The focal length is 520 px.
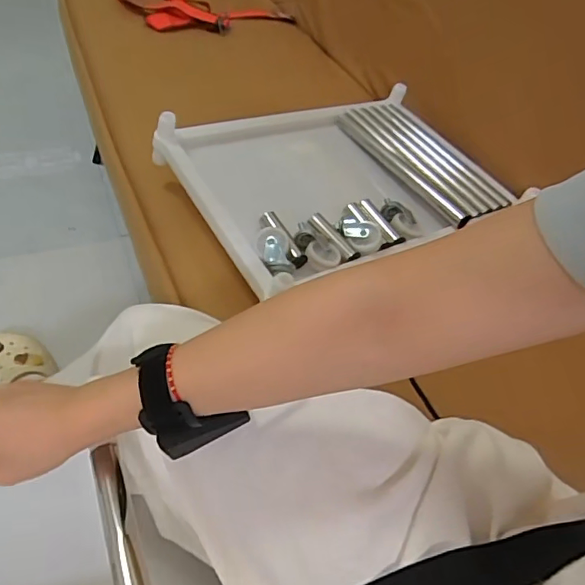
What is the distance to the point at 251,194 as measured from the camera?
0.641m

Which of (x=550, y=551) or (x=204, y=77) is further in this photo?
(x=204, y=77)

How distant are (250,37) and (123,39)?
273 mm

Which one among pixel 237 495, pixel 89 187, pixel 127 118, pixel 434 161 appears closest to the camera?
pixel 237 495

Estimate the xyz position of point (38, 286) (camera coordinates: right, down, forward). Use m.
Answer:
(-0.511, -0.012, 1.003)

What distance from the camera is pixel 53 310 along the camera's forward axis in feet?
3.261

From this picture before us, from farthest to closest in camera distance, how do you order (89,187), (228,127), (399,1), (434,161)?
1. (89,187)
2. (399,1)
3. (434,161)
4. (228,127)

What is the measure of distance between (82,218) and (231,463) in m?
0.907

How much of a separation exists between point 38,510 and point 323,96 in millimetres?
1005

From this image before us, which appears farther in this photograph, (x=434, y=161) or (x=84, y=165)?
(x=84, y=165)

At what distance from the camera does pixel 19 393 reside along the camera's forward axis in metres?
0.365

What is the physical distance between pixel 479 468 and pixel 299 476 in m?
0.128

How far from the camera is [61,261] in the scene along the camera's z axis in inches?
40.67

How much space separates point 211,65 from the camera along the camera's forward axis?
3.481 feet

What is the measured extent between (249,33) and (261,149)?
1.704ft

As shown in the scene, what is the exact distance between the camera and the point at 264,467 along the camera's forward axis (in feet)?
1.334

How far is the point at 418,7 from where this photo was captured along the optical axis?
3.660 feet

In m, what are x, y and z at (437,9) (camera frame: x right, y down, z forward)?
(0.310, -0.612, 1.129)

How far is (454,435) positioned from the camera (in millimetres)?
430

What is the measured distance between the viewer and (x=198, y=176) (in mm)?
615

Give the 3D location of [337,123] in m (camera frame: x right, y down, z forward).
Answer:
(0.068, -0.265, 0.809)

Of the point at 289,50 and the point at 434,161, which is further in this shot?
the point at 289,50

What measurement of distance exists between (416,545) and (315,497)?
70 millimetres
